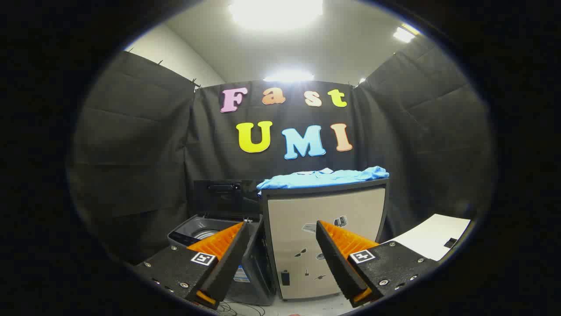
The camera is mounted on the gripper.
The range from the camera to the surface at x=324, y=63 is 2001 millimeters.
The range from the camera to the surface at x=167, y=178 is 785 millimeters.
The range from the camera to the surface at x=271, y=144 is 1210 millimeters.
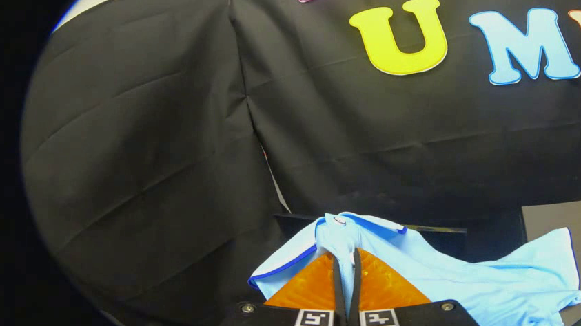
The range from the camera to the surface at x=285, y=15 is 719 millimeters.
The range from the camera to the surface at x=308, y=2 is 664 millimeters.
The range from the camera to the surface at x=316, y=307 is 78 millimeters.
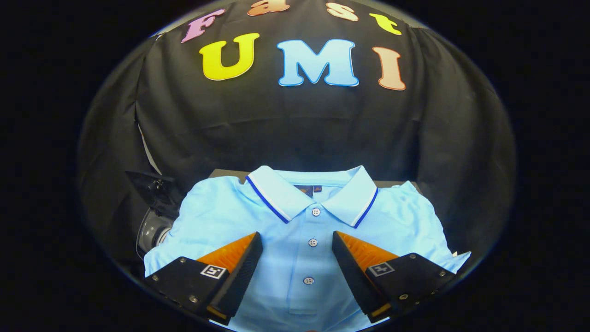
The range from the camera to the light blue polo shirt seen at x=216, y=216 is 158 millimeters.
The range from the camera to the surface at x=319, y=246 is 132 millimeters.
The range from the camera to the collar seen at x=348, y=200 is 171 millimeters.
